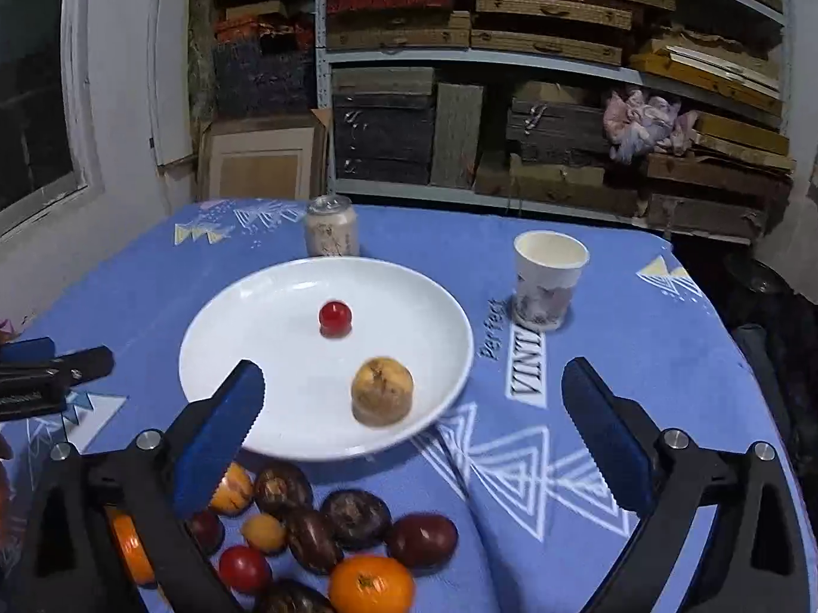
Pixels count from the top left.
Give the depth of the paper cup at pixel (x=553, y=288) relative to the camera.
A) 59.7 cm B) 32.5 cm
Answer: B
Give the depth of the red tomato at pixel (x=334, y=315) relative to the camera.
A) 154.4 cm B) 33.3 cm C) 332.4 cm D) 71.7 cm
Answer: B
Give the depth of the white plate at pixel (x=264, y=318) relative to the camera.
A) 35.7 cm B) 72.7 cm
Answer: A
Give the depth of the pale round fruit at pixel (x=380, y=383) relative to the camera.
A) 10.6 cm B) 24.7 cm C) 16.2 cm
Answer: B
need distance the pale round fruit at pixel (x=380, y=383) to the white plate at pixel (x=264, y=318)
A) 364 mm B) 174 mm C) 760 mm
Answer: B
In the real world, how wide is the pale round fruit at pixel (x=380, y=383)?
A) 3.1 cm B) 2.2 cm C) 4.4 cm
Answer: C
